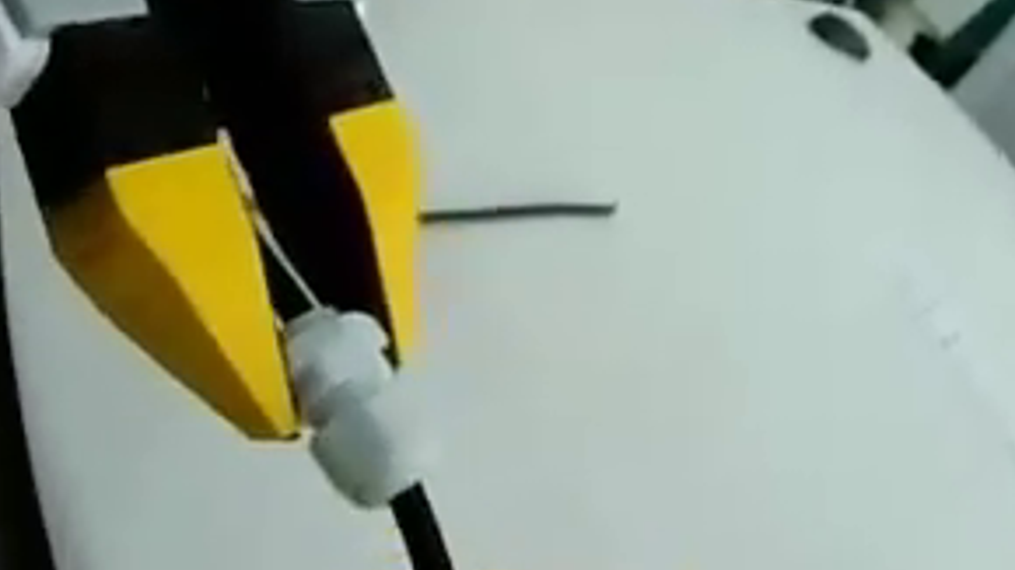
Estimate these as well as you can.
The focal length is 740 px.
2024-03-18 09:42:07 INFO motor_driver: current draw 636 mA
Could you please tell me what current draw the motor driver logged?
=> 636 mA
the gland at x=355, y=403, width
Use cm. Number only.
=> 1.8
Quick question, how long is the gland at x=355, y=403 (cm)? Number only.
=> 3.0
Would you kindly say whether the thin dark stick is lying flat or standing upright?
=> Lying flat
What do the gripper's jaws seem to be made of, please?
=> They seem to be made of plastic.
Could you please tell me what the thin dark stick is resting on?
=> The thin dark stick is resting on a white surface.
How far is the gland at x=355, y=403 from where the picture was taken (cm)? Number only.
=> 10.6
